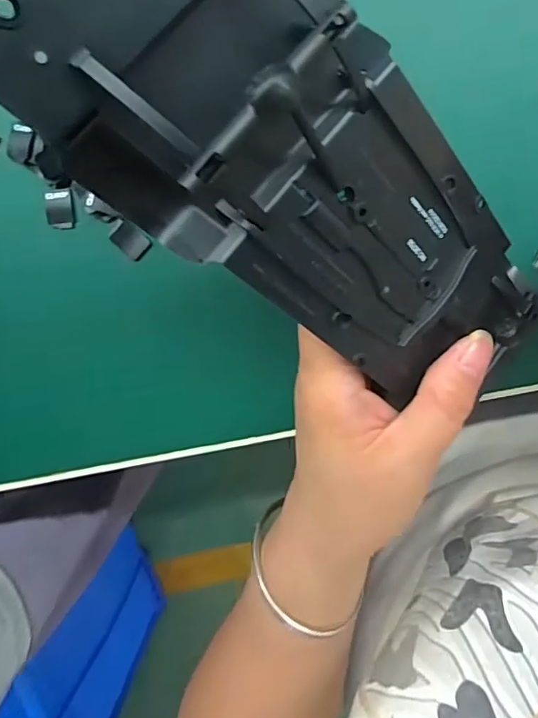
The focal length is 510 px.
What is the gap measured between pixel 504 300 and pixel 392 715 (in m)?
0.162

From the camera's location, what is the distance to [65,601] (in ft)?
1.741

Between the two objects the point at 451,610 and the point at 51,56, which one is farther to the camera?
the point at 451,610

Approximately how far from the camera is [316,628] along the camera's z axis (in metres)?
0.247

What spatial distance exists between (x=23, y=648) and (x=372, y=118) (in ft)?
1.554

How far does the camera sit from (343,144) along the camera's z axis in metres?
0.121

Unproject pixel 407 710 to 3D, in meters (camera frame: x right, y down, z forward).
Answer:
(0.057, 0.125, 0.224)

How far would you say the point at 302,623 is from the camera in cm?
24.5

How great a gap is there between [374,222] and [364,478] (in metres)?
0.087

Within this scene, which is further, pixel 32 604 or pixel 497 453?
pixel 32 604

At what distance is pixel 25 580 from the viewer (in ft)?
1.580

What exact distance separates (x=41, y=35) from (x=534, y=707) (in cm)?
25.5

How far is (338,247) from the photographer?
135mm

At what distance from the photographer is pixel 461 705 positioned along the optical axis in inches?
8.50

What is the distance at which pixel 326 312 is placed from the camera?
14.5 cm

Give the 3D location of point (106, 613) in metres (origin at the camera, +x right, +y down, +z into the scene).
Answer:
(-0.230, 0.362, 0.980)

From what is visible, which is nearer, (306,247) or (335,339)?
(306,247)

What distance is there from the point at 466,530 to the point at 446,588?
0.041 meters

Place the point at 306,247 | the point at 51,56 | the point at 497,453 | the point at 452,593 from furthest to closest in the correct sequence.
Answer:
the point at 497,453, the point at 452,593, the point at 306,247, the point at 51,56

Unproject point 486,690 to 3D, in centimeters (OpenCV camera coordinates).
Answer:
(8.4, 11.6, 21.4)

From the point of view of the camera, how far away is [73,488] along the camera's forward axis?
1.791 feet

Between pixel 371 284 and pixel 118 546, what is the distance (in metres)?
0.968

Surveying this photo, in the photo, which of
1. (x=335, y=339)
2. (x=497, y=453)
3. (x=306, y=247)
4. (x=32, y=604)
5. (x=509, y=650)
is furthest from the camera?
(x=32, y=604)
